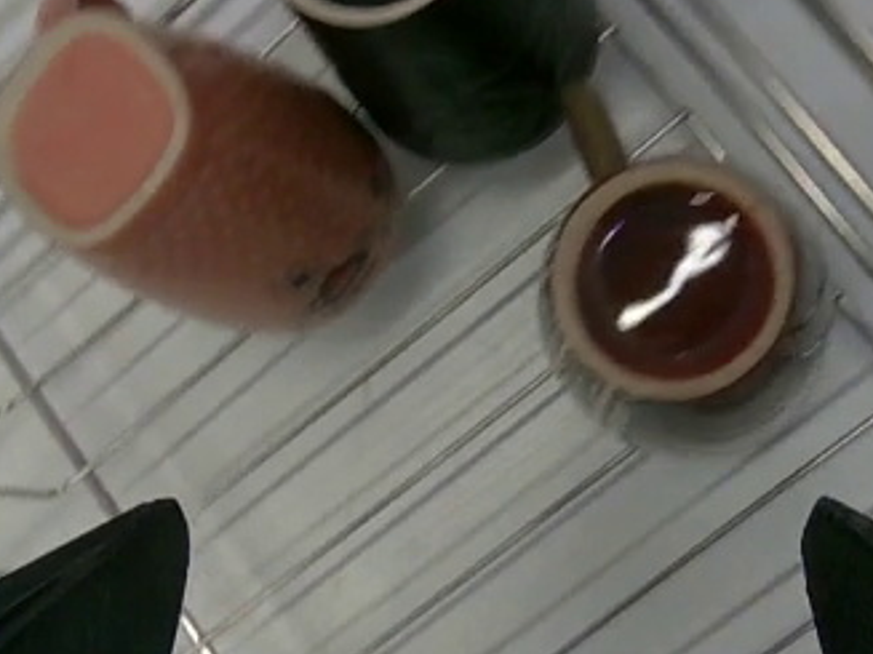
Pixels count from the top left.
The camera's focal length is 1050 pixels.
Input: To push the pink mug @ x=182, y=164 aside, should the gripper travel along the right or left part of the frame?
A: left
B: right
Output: A
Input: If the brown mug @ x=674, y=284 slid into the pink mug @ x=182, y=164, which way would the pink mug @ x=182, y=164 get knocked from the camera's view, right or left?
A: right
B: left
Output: B
